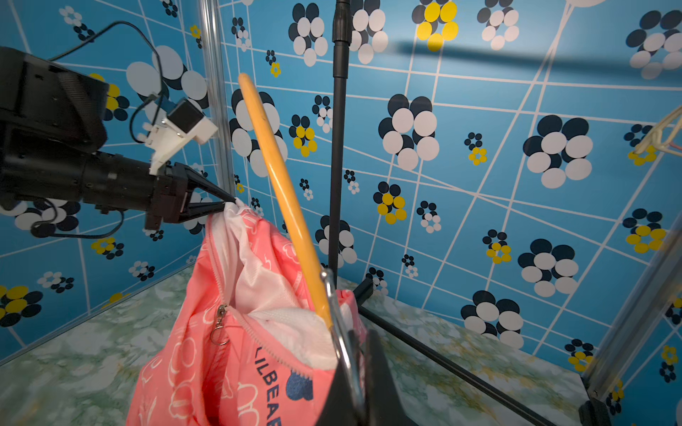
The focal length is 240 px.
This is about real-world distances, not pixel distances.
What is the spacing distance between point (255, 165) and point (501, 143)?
2.457ft

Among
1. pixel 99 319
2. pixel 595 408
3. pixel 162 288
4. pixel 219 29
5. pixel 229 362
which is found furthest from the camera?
pixel 219 29

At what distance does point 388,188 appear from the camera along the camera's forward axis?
667 mm

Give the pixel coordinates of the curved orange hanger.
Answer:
(283, 185)

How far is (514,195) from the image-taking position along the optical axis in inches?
21.45

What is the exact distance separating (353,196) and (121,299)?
73.9 centimetres

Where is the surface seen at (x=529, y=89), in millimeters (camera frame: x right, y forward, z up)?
(354, 482, 226)

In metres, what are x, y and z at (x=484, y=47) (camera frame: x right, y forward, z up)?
(0.269, 0.494, 0.312)

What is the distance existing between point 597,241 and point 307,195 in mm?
737

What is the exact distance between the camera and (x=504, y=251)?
0.588 m

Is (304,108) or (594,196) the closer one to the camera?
(594,196)

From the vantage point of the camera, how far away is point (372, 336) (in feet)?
0.284

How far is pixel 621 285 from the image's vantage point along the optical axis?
0.506 m

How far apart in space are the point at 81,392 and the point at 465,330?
33.13 inches

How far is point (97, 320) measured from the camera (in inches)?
22.19

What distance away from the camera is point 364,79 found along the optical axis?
24.01 inches

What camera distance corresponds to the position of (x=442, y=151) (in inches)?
22.95
